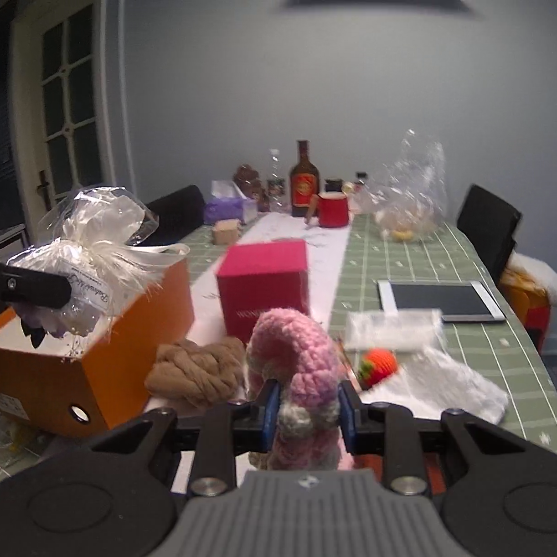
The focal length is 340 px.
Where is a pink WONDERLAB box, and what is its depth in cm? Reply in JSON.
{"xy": [265, 285], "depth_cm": 42.8}
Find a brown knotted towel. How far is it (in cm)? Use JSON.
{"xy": [199, 369], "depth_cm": 34.8}
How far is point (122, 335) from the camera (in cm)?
32.4
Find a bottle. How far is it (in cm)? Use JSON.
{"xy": [304, 187], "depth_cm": 104.9}
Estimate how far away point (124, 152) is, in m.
1.229
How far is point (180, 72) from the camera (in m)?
1.042
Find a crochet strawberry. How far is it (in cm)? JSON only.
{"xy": [379, 365], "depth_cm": 38.3}
